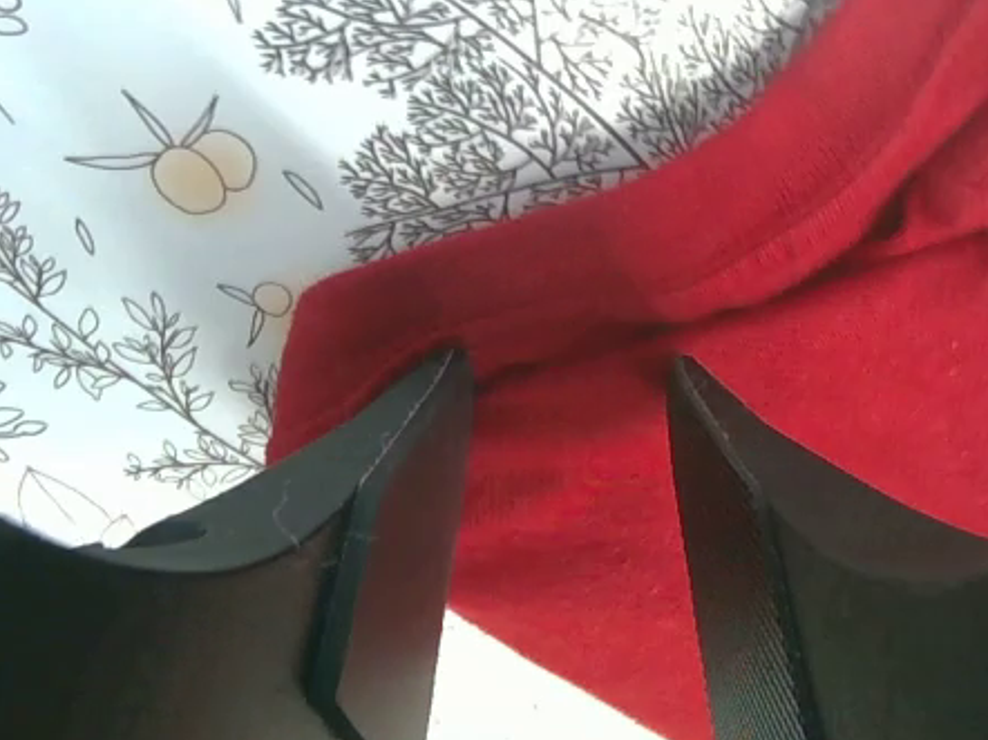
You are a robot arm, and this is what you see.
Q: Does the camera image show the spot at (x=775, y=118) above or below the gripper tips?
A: Above.
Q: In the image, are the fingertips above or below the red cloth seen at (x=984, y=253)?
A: Below.
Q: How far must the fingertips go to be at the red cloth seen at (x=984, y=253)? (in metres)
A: 0.073 m.
